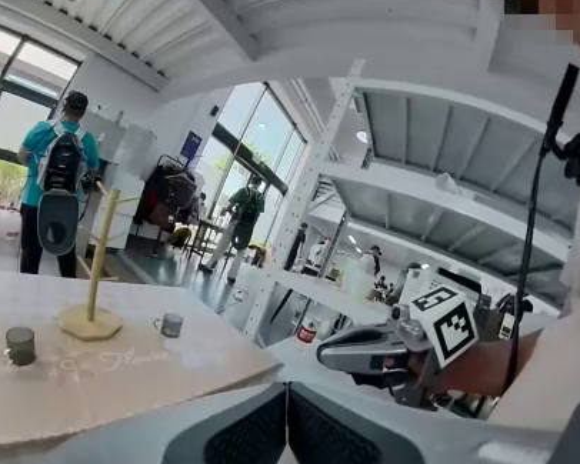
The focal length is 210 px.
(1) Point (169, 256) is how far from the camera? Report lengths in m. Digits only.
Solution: 3.33
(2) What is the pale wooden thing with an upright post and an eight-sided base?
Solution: It is a mug tree, a stand for hanging mugs.
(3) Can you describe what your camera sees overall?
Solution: I see a bright, high-ceilinged room with large windows, and a table in front holding a wooden stand and two small mugs. On the right, a gripper with black-and-white square markers is near a person's arm, beside white metal shelving. In the background, several people are walking or standing, some of them wearing backpacks.
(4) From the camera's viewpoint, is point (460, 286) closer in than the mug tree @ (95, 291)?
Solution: No.
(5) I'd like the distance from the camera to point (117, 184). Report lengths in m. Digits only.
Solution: 2.46
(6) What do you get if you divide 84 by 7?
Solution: 84 divided by 7 is 12.
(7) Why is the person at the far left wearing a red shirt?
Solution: The shirt on the person at the far left is actually turquoise blue, not red.
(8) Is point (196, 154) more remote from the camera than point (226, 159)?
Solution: No.
